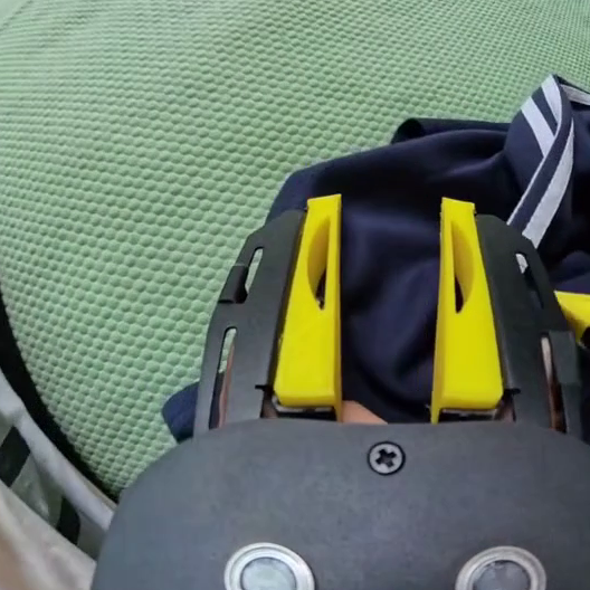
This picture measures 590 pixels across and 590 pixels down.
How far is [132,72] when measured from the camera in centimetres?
18.2

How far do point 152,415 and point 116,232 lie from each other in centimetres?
11.1

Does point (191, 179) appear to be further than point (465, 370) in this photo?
Yes

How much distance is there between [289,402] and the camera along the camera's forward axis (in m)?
0.075

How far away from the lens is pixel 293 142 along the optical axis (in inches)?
7.48

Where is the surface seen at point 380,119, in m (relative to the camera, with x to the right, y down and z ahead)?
(0.055, -0.122, 0.190)

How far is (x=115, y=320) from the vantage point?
187 millimetres

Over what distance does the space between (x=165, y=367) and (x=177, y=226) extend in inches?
3.29

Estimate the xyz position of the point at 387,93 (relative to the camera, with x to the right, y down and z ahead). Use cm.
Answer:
(6.1, -14.6, 19.0)

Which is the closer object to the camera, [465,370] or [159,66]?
[465,370]

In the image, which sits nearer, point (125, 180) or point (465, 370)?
point (465, 370)

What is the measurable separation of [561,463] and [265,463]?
0.055 m

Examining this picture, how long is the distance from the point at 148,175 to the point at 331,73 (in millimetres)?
145

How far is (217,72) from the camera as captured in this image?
7.29 inches

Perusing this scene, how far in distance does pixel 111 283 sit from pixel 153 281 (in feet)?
0.096

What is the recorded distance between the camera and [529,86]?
0.189 m

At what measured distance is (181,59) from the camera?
18.3 cm

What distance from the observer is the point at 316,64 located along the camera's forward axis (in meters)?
0.188

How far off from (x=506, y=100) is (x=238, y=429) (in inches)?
11.69

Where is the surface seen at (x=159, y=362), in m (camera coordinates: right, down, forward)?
(-0.084, 0.043, 0.191)

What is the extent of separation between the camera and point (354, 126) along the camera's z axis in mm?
190
